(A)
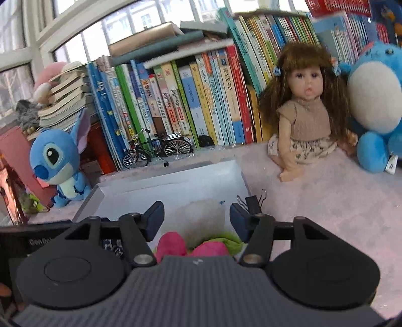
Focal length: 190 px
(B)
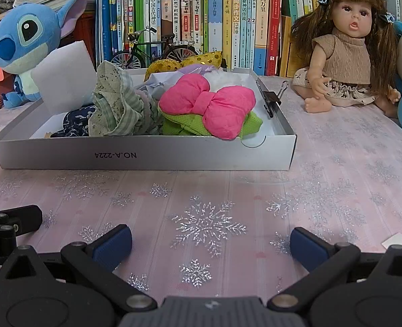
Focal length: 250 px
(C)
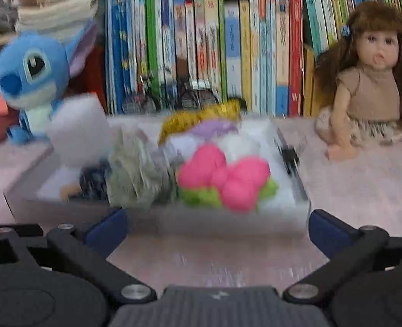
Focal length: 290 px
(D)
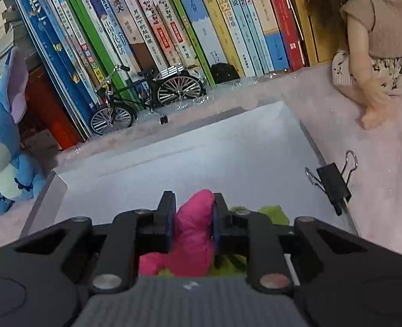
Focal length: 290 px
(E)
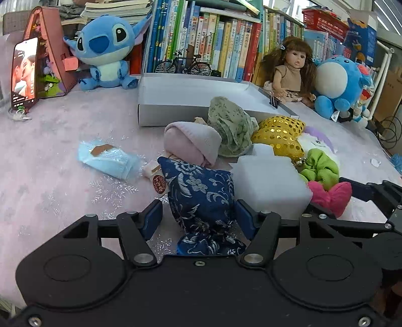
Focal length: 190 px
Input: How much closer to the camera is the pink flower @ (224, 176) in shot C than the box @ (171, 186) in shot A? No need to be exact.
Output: 0.13 meters
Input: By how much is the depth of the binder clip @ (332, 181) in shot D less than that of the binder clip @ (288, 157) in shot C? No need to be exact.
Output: 0.11 meters
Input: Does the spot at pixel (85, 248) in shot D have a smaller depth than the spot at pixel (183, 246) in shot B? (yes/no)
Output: Yes
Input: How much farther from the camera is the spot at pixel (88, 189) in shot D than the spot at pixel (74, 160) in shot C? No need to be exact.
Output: 0.05 meters
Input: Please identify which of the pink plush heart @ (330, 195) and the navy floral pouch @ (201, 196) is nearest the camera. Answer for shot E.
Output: The navy floral pouch
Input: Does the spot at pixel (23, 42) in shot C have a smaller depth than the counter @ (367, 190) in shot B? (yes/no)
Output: No
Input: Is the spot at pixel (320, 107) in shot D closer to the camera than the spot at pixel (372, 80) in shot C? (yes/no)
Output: Yes
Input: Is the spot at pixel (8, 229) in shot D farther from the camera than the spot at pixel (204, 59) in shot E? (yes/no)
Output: No
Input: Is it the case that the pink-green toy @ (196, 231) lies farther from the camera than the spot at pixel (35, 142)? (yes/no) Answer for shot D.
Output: No
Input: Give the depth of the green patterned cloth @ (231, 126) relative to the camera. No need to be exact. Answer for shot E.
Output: 0.23 meters
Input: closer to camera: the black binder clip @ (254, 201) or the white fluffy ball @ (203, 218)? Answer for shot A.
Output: The white fluffy ball
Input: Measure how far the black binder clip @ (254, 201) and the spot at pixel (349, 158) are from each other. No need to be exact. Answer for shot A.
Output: 0.24 meters
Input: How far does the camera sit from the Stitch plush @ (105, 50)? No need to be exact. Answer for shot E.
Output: 0.32 meters
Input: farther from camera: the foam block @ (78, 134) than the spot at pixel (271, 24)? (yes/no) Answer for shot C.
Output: No
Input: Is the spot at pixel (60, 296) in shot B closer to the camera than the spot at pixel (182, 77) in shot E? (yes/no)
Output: Yes
